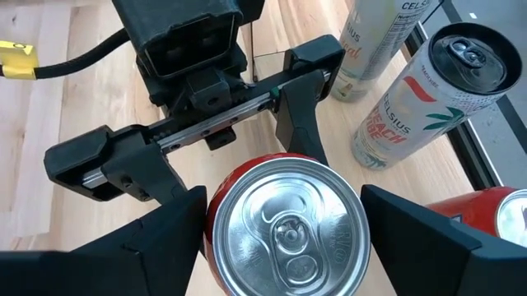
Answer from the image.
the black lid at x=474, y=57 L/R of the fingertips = Right
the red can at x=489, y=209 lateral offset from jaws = 13.5 cm right
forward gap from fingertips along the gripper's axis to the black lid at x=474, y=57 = 7.9 cm
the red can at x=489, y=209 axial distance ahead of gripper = 5.0 cm
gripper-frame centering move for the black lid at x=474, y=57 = 12.2 cm right, 5.2 cm up
